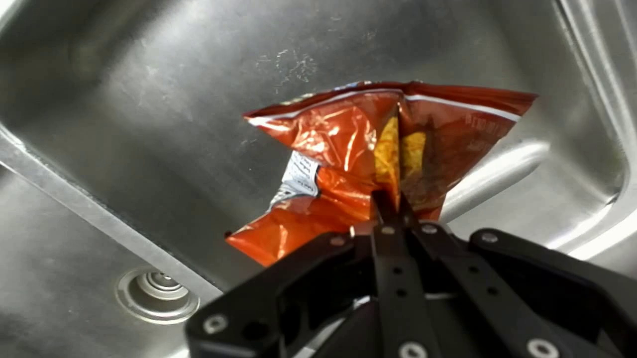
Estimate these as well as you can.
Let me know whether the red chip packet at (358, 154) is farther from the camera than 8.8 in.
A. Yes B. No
B
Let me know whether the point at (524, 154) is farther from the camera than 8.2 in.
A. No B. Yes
B
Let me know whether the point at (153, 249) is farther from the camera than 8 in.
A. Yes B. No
A
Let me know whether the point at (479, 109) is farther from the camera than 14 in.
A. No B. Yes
A
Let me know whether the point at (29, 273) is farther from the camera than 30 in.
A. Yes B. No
B
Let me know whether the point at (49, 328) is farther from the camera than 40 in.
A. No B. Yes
A
